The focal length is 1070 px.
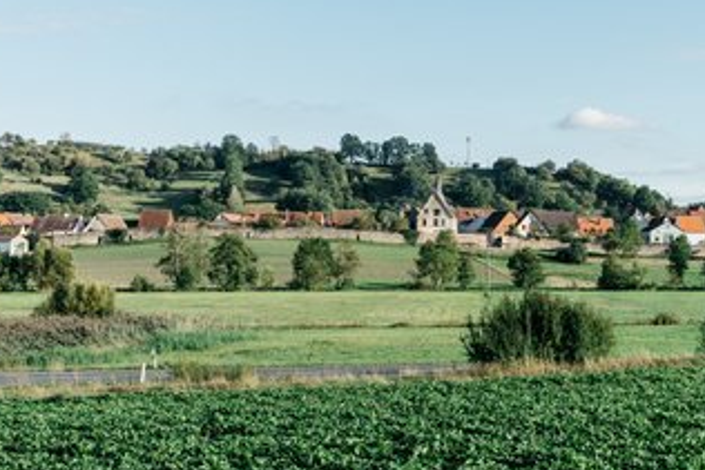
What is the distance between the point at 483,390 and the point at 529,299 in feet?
37.9

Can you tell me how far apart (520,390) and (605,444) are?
11.0 meters

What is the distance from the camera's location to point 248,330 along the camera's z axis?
207ft

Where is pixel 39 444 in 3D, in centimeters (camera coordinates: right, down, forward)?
(-612, 412, 2205)

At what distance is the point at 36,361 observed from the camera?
51.5 meters

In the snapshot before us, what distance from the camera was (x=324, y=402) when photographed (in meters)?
28.6

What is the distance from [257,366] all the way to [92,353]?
43.1 ft

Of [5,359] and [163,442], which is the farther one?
[5,359]

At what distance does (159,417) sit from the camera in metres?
26.1

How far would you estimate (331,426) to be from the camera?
23473mm

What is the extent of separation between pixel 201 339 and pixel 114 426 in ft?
114

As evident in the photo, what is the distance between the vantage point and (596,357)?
4102cm

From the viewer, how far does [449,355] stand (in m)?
49.3

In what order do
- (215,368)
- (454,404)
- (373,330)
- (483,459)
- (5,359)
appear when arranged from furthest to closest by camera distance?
(373,330) → (5,359) → (215,368) → (454,404) → (483,459)

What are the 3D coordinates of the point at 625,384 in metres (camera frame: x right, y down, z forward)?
(8.23, 4.53, 31.70)

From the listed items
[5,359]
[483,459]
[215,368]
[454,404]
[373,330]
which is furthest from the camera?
[373,330]

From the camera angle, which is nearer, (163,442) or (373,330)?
(163,442)

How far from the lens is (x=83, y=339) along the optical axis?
191ft

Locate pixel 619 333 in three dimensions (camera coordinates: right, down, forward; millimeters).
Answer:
(15488, 5753, 61075)

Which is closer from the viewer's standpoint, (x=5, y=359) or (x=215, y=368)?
(x=215, y=368)

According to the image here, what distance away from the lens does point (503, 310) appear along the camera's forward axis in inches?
1655

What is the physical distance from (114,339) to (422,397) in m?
33.6

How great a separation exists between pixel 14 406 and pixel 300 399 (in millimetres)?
7780
